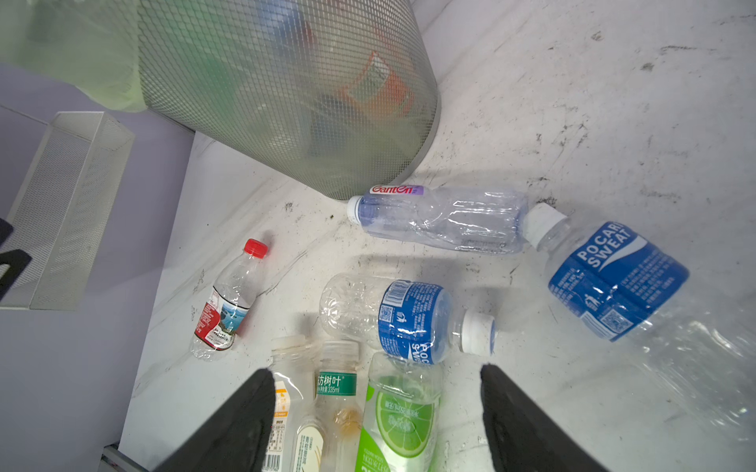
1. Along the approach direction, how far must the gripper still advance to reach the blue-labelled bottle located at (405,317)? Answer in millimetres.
about 101 mm
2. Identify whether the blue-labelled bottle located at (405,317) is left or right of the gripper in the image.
right
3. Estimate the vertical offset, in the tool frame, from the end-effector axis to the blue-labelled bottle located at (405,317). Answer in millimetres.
down: 70 mm
